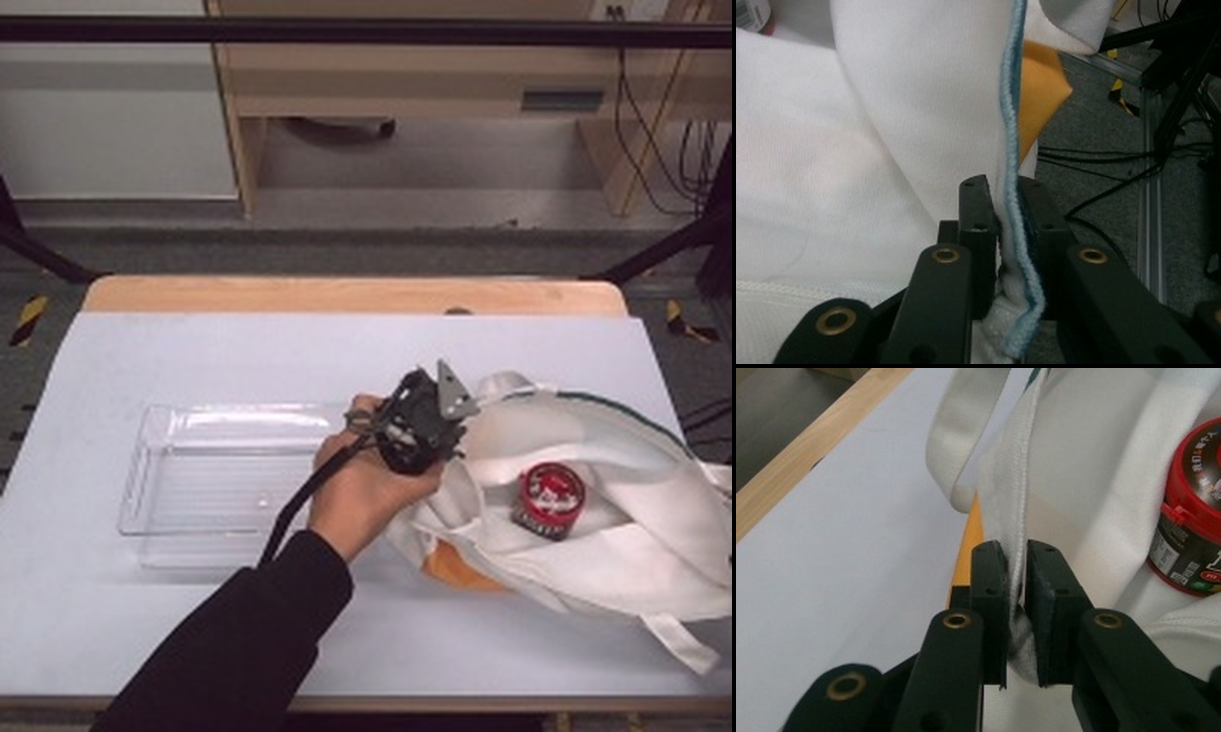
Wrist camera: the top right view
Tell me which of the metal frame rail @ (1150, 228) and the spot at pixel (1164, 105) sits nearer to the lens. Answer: the metal frame rail @ (1150, 228)
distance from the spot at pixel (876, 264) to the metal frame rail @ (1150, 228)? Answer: about 1038 mm
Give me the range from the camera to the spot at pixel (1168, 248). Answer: about 967 mm
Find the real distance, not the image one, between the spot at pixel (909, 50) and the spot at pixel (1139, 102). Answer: about 1287 mm
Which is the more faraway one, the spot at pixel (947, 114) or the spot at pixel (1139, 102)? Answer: the spot at pixel (1139, 102)
